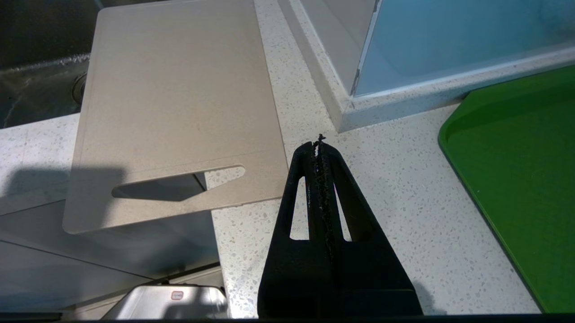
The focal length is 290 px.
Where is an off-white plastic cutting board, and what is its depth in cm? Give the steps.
Pixel: (178, 117)
Edges: (79, 123), (271, 89)
Size in the image = √((271 − 79)² + (123 − 89)²) = 195 px
Physical size ≈ 26.7 cm
Distance from the camera = focal length × physical size / size in the image = 290 × 26.7 / 195 = 39.7 cm
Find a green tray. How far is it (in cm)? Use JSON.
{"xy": [508, 131], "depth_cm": 36.4}
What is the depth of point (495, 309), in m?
0.268
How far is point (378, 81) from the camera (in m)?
0.325
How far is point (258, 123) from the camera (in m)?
0.378
